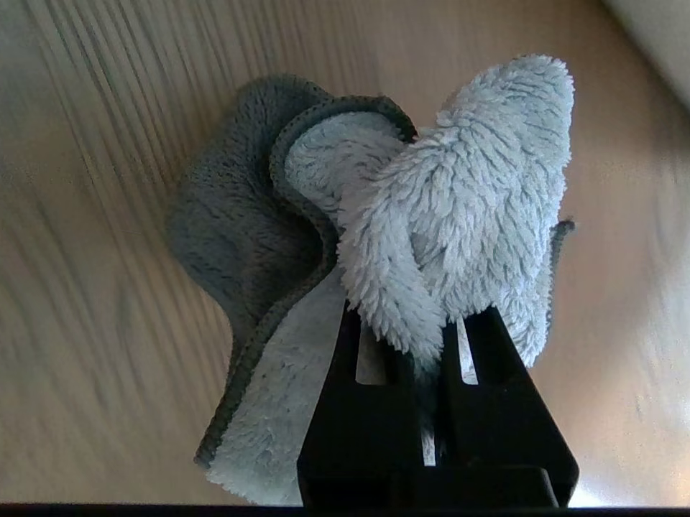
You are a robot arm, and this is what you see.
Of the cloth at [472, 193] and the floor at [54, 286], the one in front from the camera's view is the cloth.
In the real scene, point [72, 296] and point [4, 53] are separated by 8 cm, point to point.
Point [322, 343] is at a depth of 12 cm.
